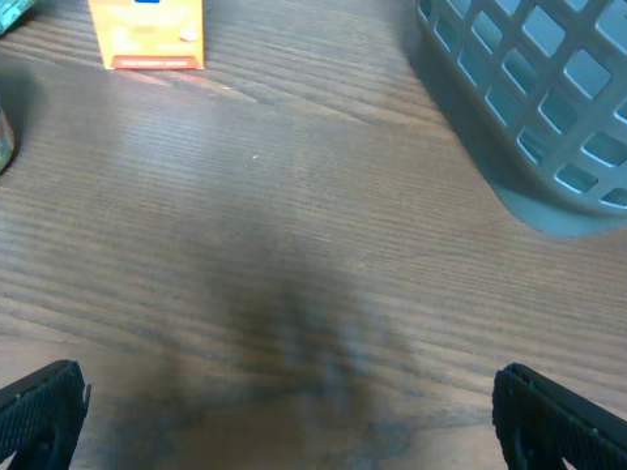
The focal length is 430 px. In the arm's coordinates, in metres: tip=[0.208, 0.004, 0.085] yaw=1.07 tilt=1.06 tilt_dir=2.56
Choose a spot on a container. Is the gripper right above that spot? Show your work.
Container: at (611, 45)
Where the gripper would land: (252, 448)
Error right in the picture ≈ 0.117 m
Error up in the picture ≈ 0.122 m
Picture right, in the arm's axes = (cos(yaw), sin(yaw)) = (cos(1.07), sin(1.07)) = (0.480, 0.877)
Picture up, in the arm's axes = (-sin(yaw), cos(yaw)) = (-0.877, 0.480)
Move = error right × picture right + error up × picture up = 0.117 × (0.480, 0.877) + 0.122 × (-0.877, 0.480) = (-0.051, 0.161) m
Goal = tip + move = (0.208, 0.004) + (-0.051, 0.161) = (0.157, 0.165) m
Length of the move = √((-0.051)² + 0.161²) = 0.169 m
Lined up (within 0.02 m)? 0.169 ≥ 0.02, so no
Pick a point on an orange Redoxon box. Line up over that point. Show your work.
Orange Redoxon box: at (149, 30)
Where the gripper would land: (252, 448)
Error right in the picture ≈ -0.082 m
Error up in the picture ≈ 0.235 m
Picture right, in the arm's axes = (cos(yaw), sin(yaw)) = (cos(1.07), sin(1.07)) = (0.480, 0.877)
Picture up, in the arm's axes = (-sin(yaw), cos(yaw)) = (-0.877, 0.480)
Move = error right × picture right + error up × picture up = -0.082 × (0.480, 0.877) + 0.235 × (-0.877, 0.480) = (-0.245, 0.041) m
Goal = tip + move = (0.208, 0.004) + (-0.245, 0.041) = (-0.037, 0.045) m
Length of the move = √((-0.245)² + 0.041²) = 0.248 m
Lined up already (within 0.02 m)? 0.248 ≥ 0.02, so no
